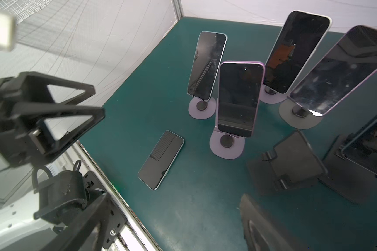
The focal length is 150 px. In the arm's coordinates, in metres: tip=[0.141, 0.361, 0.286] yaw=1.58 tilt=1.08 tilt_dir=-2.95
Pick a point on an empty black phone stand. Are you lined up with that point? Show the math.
Empty black phone stand: at (284, 164)
Going straight down, the gripper lands at: (214, 216)
Gap right in the image ≈ 0.138 m
Gap up in the image ≈ 0.068 m
Image right, in the arm's axes = (cos(yaw), sin(yaw)) = (cos(1.58), sin(1.58)) = (-0.009, 1.000)
Image up, in the arm's axes = (-sin(yaw), cos(yaw)) = (-1.000, -0.009)
Move = gap right * image right + gap up * image up = 0.138 * (-0.009, 1.000) + 0.068 * (-1.000, -0.009) = (-0.069, 0.137) m
New position = tip + move = (0.141, 0.361) + (-0.069, 0.137) = (0.072, 0.498) m
Length of the move = sqrt((-0.069)^2 + 0.137^2) = 0.153 m
Lined up (within 0.02 m)? 0.153 >= 0.02, so no
